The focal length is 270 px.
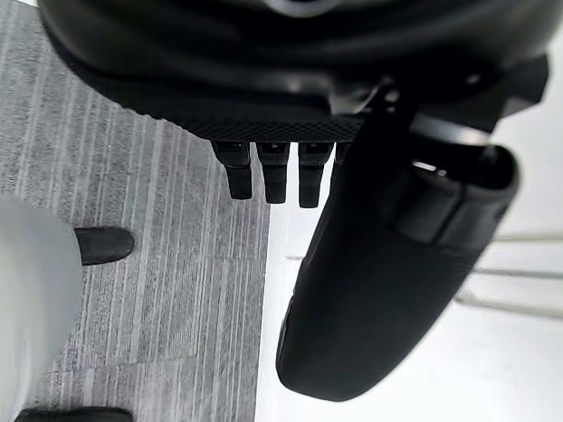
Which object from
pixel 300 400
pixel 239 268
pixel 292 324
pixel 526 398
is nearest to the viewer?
pixel 292 324

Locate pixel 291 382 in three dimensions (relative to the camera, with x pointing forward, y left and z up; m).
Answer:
(0.069, -0.002, -0.045)

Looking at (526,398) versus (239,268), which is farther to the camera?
(239,268)

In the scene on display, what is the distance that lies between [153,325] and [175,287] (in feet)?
0.27

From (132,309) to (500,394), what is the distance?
23.26 inches

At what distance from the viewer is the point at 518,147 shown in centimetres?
25.4

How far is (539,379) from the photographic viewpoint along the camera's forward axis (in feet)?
0.70

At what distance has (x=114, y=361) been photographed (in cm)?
52.1

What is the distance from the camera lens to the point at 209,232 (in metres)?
0.64

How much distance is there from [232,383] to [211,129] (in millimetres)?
698

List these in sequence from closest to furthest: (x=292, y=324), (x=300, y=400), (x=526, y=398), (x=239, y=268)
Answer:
(x=292, y=324), (x=526, y=398), (x=300, y=400), (x=239, y=268)

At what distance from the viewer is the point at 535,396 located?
8.41 inches

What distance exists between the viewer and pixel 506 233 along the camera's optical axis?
0.25 metres

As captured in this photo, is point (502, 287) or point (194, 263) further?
point (194, 263)

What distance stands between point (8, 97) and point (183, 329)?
536 mm

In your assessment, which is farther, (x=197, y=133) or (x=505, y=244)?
(x=505, y=244)

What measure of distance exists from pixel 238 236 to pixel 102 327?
0.32 meters

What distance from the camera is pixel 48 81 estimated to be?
519 millimetres

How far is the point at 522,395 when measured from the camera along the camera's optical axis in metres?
0.22

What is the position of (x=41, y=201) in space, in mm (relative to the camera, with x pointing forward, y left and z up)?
(495, 427, 17)

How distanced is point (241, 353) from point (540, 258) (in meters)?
0.60

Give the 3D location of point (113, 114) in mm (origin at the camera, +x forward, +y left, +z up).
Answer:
(564, 337, 194)

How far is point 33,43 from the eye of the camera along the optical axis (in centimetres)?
51.2
